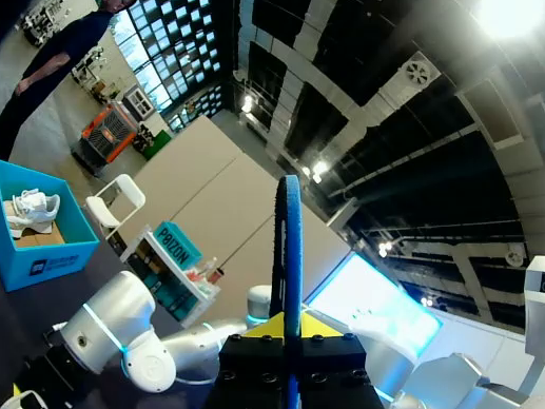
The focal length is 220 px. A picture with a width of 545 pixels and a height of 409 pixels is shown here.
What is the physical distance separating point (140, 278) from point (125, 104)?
2.657 m

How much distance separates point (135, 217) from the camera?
211.3cm

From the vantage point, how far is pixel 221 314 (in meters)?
1.902

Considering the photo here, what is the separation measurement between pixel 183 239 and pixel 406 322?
189.3 cm

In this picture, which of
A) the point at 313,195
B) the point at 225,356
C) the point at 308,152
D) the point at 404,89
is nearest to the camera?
the point at 225,356

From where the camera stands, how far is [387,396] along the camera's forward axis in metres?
0.194

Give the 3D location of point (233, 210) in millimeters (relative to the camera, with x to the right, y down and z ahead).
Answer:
(-389, 54, 2204)

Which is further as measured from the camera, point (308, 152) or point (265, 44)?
point (308, 152)

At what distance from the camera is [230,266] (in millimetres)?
2041

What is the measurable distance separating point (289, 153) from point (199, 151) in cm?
680.7

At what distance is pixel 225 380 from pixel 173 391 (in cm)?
67.5

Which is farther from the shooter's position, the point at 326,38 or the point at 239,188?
the point at 326,38

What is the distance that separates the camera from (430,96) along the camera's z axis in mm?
3488

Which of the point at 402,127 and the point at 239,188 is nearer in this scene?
the point at 239,188

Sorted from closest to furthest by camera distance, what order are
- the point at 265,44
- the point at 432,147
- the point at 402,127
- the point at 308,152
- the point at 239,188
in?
the point at 239,188 → the point at 432,147 → the point at 402,127 → the point at 265,44 → the point at 308,152

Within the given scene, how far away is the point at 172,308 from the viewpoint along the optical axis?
5.054 feet

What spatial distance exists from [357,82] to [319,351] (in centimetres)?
585.1

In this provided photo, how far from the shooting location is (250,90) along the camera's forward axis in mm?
8003

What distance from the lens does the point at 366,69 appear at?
4.155 m

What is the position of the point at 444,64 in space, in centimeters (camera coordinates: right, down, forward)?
(315.3, -286.3, 268.8)

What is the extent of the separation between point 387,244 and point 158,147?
29.397 feet

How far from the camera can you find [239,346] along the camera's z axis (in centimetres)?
7.6

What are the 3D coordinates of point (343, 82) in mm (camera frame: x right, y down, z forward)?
(1719, -3199, 4947)
